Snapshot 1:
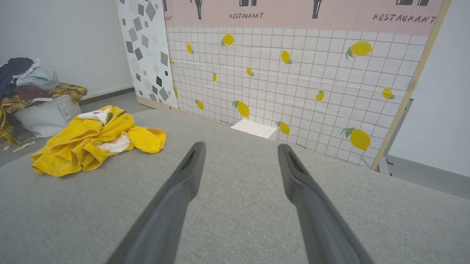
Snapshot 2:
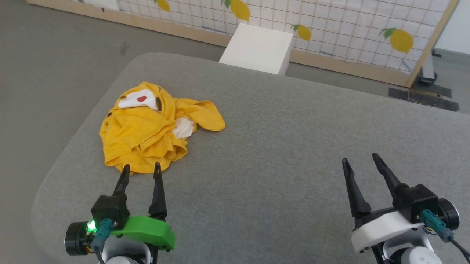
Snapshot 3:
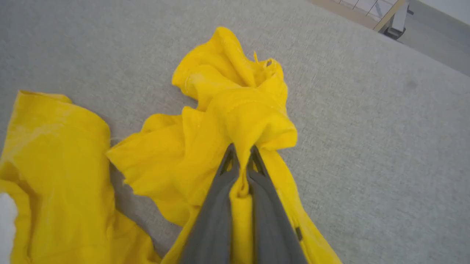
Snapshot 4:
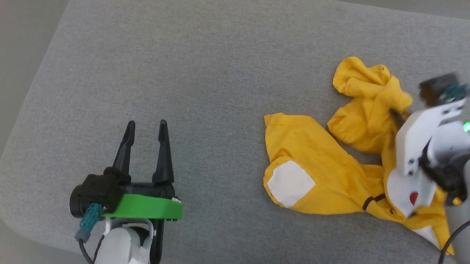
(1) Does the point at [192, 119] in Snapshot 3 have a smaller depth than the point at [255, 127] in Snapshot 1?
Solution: Yes.
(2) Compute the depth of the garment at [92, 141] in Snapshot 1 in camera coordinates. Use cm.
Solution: 33.3 cm.
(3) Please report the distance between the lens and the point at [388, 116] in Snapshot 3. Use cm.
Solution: 15.2 cm.
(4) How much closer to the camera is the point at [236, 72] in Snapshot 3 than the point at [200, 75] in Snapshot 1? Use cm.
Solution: 94.9 cm.
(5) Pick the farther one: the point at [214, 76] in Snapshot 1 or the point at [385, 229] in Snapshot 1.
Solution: The point at [214, 76] in Snapshot 1.
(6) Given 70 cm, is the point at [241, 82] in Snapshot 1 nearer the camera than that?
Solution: No.
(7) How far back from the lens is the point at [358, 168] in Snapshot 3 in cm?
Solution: 13.7 cm.
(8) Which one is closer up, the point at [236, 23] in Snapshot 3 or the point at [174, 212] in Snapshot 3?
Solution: The point at [174, 212] in Snapshot 3.
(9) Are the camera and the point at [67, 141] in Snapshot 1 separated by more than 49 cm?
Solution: No.
